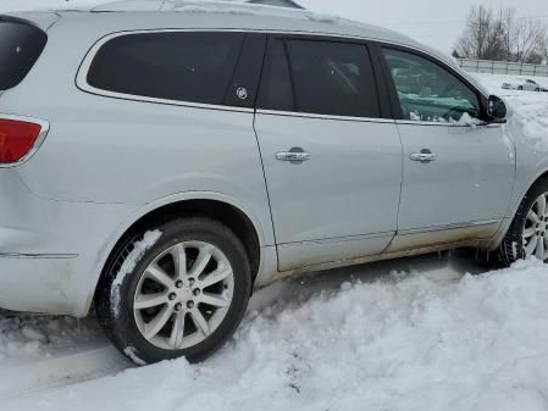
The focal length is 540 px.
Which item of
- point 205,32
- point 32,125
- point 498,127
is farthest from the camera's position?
point 498,127

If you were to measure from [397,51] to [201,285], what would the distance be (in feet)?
6.51

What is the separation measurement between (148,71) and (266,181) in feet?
2.67

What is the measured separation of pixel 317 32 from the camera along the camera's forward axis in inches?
125

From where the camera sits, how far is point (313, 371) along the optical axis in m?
2.80

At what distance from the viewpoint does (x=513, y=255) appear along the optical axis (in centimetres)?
416

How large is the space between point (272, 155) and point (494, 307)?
5.73ft

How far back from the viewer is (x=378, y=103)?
3.33 m

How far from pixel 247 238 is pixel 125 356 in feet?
2.85

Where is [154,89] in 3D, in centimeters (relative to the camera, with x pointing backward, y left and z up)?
(-258, 58, 56)

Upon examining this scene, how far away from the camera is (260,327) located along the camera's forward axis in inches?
126

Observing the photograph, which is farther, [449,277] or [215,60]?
[449,277]

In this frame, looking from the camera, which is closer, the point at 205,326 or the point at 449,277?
the point at 205,326

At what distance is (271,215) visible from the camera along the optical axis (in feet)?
9.50

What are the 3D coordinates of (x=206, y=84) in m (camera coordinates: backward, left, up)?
(-2.73, 0.34, 0.62)

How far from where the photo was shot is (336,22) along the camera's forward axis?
131 inches

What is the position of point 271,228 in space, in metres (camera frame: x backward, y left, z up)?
(-2.93, 0.01, -0.12)

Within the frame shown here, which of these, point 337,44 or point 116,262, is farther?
point 337,44

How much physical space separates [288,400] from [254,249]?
2.64ft

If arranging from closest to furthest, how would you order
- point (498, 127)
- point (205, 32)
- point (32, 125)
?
point (32, 125)
point (205, 32)
point (498, 127)

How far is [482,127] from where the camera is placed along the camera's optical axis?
12.4ft

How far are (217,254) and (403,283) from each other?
1.61 m

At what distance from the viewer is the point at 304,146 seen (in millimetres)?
2932
